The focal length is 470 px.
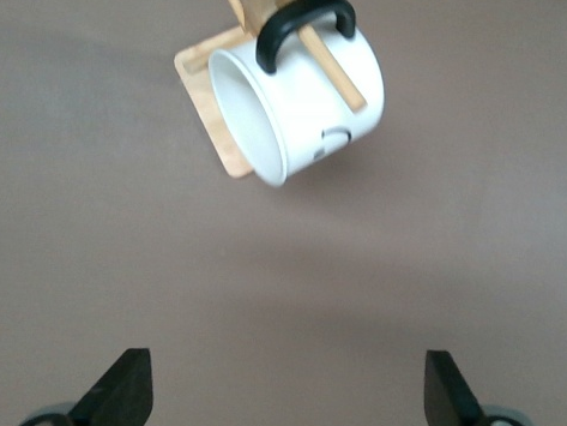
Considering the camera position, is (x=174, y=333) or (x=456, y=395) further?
(x=174, y=333)

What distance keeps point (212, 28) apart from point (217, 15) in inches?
0.67

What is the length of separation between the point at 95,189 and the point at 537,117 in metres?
0.56

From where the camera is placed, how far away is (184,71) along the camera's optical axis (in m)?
0.55

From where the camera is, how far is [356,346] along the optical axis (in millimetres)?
583

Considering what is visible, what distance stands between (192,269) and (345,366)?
8.88 inches

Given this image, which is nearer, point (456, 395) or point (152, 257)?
point (456, 395)

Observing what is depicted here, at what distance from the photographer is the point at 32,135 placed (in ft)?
1.81

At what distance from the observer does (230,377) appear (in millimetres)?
576

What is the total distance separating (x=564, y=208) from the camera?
59.2 centimetres

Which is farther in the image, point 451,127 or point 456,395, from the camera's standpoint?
point 451,127

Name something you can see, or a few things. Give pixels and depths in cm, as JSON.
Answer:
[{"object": "cup", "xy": [301, 97], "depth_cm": 28.1}]

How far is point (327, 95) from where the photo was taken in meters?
0.28

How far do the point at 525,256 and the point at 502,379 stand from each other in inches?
6.53

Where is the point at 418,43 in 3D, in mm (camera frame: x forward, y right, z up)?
(573, 172, 215)

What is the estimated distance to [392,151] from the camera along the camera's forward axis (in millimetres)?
576

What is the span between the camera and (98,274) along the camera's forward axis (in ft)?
1.85

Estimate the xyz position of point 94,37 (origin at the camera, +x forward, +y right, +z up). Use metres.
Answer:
(0.551, -0.220, 0.205)
